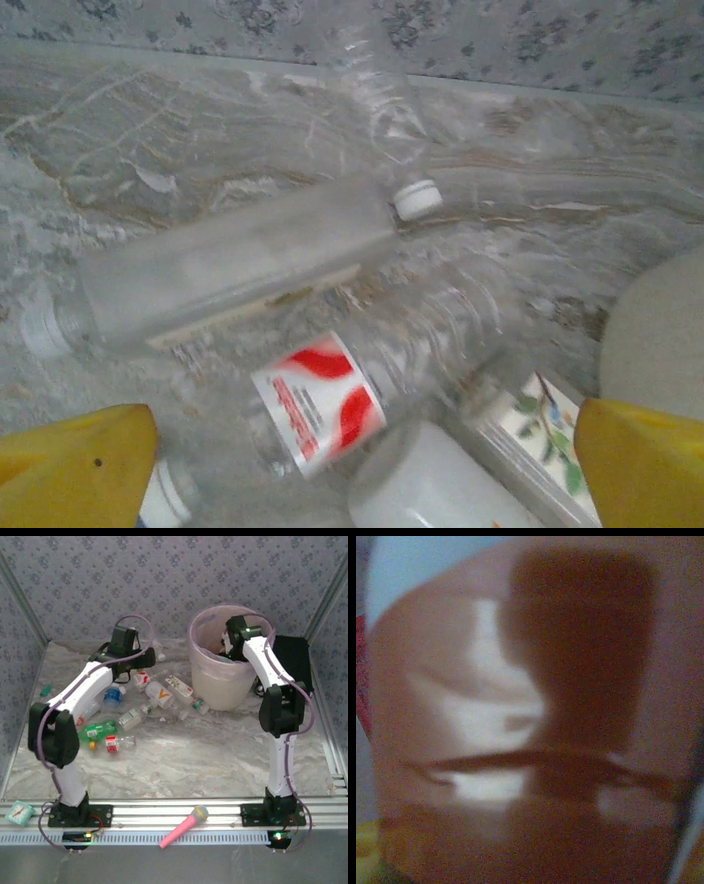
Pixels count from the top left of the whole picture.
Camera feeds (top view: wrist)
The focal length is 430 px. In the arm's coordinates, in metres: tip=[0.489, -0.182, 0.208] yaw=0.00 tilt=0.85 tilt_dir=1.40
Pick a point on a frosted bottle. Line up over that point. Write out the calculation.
Frosted bottle: pixel (232, 264)
Going straight down, the gripper lands at: (315, 433)
Gap right in the image ≈ -0.048 m
Gap up in the image ≈ 0.085 m
Image right, in the arm's axes = (cos(yaw), sin(yaw)) = (cos(0.00), sin(0.00)) = (1.000, 0.000)
Image up, in the arm's axes = (-sin(yaw), cos(yaw)) = (0.000, 1.000)
Move = gap right * image right + gap up * image up = -0.048 * (1.000, 0.000) + 0.085 * (0.000, 1.000) = (-0.048, 0.085) m
Goal = tip + move = (0.489, -0.182) + (-0.048, 0.085) = (0.441, -0.097) m
Distance to move = sqrt((-0.048)^2 + 0.085^2) = 0.098 m
Lined up before moving (within 0.02 m)? 0.098 >= 0.02, so no
